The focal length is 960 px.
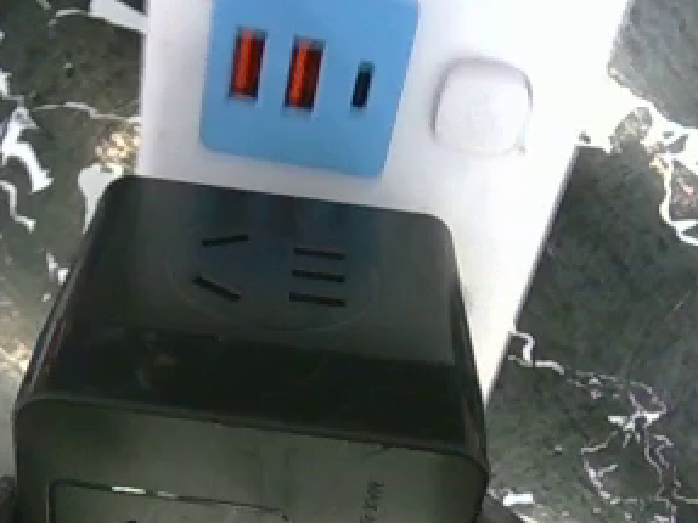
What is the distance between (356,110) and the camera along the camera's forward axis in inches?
6.73

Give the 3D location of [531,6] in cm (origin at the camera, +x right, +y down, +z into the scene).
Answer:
(2.9, -4.1, 16.3)

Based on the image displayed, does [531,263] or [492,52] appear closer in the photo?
[492,52]

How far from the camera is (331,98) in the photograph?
17.0 cm

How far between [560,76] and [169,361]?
0.291 feet

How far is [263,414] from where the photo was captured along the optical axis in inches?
4.37

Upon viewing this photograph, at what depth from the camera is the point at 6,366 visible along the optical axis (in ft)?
0.790

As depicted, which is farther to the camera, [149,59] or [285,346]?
[149,59]

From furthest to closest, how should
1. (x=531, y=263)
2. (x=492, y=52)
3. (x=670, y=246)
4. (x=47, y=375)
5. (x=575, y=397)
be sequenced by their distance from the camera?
(x=575, y=397)
(x=670, y=246)
(x=531, y=263)
(x=492, y=52)
(x=47, y=375)

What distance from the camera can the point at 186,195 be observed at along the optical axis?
0.498 feet

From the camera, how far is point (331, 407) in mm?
114

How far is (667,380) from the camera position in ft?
0.769

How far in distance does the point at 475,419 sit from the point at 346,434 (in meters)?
0.018

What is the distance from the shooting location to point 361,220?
0.155 metres

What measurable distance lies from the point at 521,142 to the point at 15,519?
10.6cm

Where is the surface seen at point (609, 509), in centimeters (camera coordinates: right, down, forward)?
(6.9, 6.6, 25.6)

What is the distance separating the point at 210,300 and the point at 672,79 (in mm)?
116

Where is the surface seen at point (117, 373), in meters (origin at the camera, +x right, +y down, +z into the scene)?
(-0.028, 0.013, 0.112)

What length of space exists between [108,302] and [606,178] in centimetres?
12.4

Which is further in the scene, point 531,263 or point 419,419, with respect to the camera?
point 531,263

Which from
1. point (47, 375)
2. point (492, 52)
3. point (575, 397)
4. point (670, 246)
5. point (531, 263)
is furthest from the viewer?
point (575, 397)

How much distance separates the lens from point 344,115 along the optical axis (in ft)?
0.562
